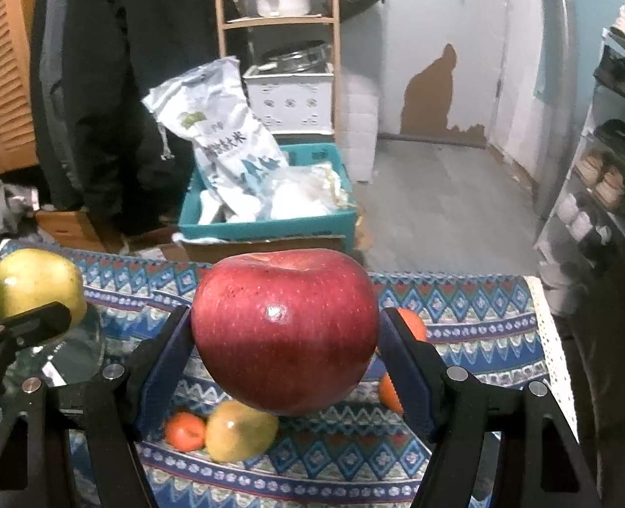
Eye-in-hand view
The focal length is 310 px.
Find the distance between pixel x=181, y=81 and the apple at x=284, y=329.
594 millimetres
Find the distance between pixel x=496, y=202 and pixel x=71, y=47.
1588 millimetres
Find the distance between pixel x=188, y=313 and pixel x=525, y=223.
1420 millimetres
Find the distance between pixel x=369, y=108 and pixel x=173, y=484.
1175 millimetres
Guess how far the apple at x=284, y=329 is from the lens.
86 millimetres
Work out how far pixel x=188, y=313 is from the camera's viewpoint.
102 millimetres
